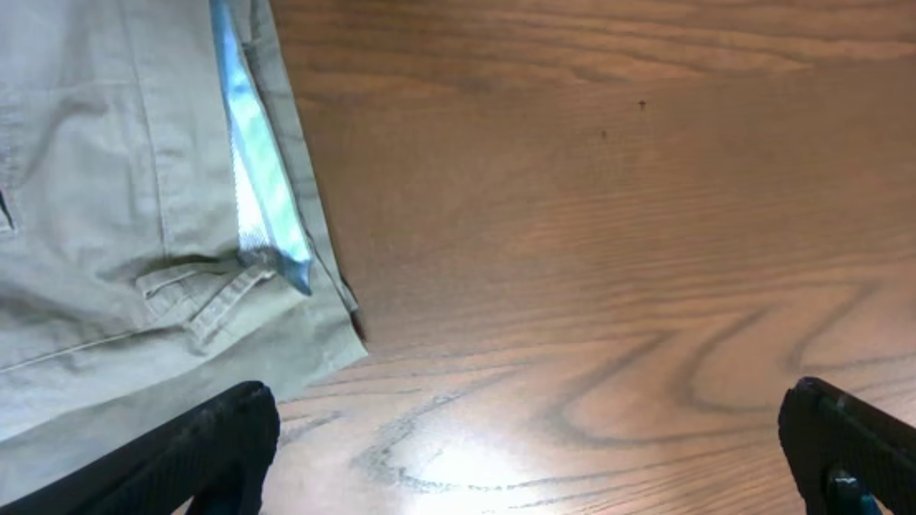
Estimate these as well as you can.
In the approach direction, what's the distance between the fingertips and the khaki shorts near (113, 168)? Still 17.5 cm.
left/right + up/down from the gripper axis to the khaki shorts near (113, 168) It's 20.5 cm to the left and 2.1 cm down.
